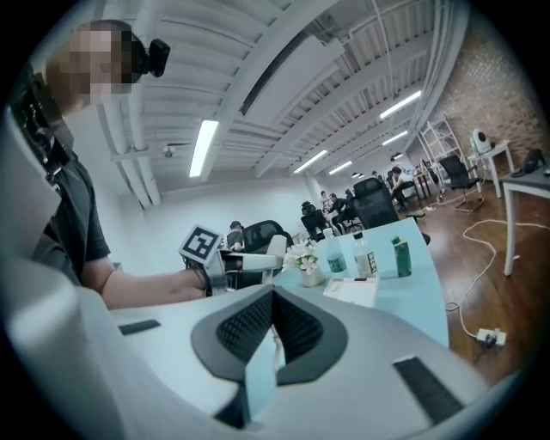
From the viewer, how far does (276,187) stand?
4.122 metres

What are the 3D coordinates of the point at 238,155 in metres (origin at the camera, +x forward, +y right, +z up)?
(2.985, -0.924, 1.611)

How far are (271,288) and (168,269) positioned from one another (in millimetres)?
3037

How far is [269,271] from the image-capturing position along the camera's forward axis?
234 mm

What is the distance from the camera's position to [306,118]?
7.814ft

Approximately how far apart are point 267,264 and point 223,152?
10.298 ft

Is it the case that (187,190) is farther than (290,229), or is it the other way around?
(290,229)

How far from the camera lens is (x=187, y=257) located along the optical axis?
0.628 ft

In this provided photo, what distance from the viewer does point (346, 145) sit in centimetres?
422.7

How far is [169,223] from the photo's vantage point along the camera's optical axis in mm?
2295

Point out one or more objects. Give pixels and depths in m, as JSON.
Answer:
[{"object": "handset", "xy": [259, 259], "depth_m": 0.224}]

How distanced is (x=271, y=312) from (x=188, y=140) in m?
2.819

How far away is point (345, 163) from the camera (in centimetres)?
465.4

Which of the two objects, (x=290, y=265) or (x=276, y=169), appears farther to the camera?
(x=276, y=169)

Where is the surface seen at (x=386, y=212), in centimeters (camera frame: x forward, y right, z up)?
(114.7, 118.7, 7.4)

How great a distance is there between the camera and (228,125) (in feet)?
5.475

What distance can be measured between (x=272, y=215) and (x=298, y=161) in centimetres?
214.3

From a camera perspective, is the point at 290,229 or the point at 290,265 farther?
the point at 290,229
